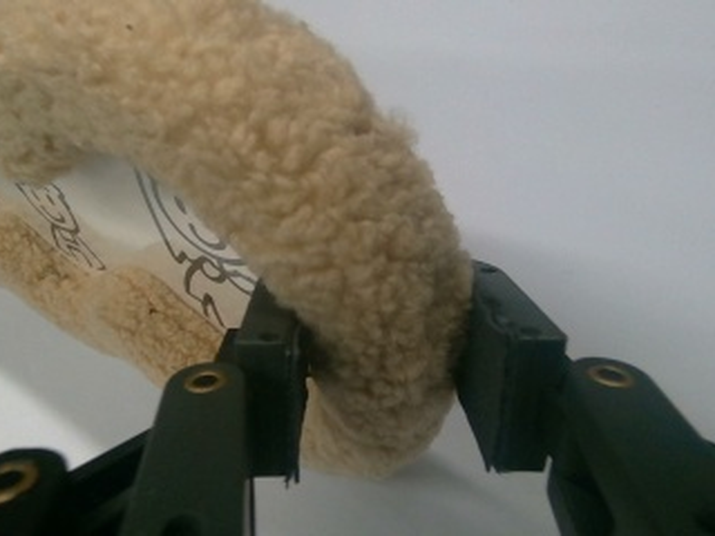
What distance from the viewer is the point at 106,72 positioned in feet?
0.241

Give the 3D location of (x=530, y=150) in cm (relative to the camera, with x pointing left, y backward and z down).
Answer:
(-7.2, -20.5, -4.9)

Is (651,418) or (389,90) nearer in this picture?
(651,418)

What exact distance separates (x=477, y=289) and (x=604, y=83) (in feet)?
0.576

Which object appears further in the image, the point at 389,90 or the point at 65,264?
the point at 389,90

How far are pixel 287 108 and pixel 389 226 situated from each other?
2.4 centimetres

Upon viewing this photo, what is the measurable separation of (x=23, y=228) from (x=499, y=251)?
18.2 centimetres

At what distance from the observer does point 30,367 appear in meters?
0.200

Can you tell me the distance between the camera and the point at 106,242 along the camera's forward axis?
0.155 metres

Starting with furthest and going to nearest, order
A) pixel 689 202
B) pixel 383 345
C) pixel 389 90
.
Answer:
pixel 389 90
pixel 689 202
pixel 383 345

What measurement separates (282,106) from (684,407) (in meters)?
0.139

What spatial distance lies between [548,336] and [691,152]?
0.522 feet

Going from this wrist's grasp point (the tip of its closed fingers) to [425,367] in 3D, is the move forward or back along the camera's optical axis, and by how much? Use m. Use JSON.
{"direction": "back", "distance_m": 0.026}

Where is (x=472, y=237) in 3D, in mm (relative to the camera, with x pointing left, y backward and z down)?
(-43, -187, -11)

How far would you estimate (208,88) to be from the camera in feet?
0.236

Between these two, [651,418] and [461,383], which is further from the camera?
[461,383]

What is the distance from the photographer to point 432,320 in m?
0.086

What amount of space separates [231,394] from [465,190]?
0.156m

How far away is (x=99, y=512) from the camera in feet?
0.193

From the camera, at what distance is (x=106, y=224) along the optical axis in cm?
14.6

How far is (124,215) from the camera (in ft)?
0.445

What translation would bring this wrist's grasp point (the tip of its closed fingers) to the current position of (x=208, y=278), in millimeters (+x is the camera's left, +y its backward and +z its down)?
(44, -18, -4)

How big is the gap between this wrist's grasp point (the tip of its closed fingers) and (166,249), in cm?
6.2

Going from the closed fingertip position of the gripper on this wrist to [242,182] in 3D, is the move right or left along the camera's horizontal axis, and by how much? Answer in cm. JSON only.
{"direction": "left", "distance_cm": 2.1}

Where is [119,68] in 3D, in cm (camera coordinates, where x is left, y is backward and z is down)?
(3.7, -7.3, -3.1)

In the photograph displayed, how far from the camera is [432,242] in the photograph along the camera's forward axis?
8.2cm

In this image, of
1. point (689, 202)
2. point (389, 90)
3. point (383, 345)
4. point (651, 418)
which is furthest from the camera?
point (389, 90)
